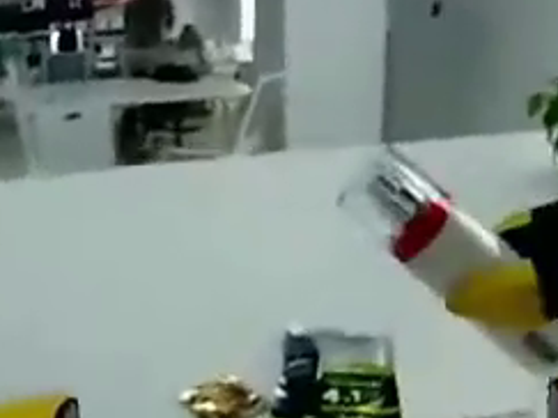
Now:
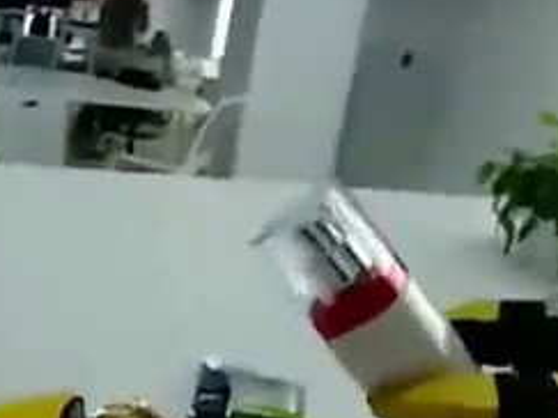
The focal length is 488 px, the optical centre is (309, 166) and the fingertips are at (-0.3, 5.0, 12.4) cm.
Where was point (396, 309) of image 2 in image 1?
[450, 229]
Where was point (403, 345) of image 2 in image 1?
[463, 255]
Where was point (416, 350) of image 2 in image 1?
[474, 257]
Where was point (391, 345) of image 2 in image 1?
[454, 257]
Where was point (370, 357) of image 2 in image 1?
[440, 269]
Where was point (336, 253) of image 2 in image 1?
[397, 197]
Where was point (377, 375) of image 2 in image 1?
[449, 280]
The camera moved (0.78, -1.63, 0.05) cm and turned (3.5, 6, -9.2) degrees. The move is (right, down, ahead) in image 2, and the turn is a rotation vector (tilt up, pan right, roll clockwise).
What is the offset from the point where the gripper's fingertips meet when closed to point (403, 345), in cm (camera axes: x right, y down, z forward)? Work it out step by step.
In image 1: (463, 255)
Lens distortion: too large to triangulate
Depth by eye ≈ 16.7 cm
Right of the camera ≈ 3.4 cm
Down from the camera ≈ 6.5 cm
From the fingertips = (right, down, depth) - fingertips = (3.4, 6.5, 16.7) - (-0.3, 5.0, 12.4) = (3.7, 1.5, 4.3) cm
Between the fingers? no
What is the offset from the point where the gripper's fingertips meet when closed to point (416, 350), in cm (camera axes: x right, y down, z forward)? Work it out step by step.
In image 1: (474, 257)
Lens distortion: too large to triangulate
Depth by eye ≈ 16.7 cm
Right of the camera ≈ 3.9 cm
Down from the camera ≈ 6.8 cm
From the fingertips = (right, down, depth) - fingertips = (3.9, 6.8, 16.7) - (-0.3, 5.0, 12.4) = (4.2, 1.8, 4.3) cm
Between the fingers? no
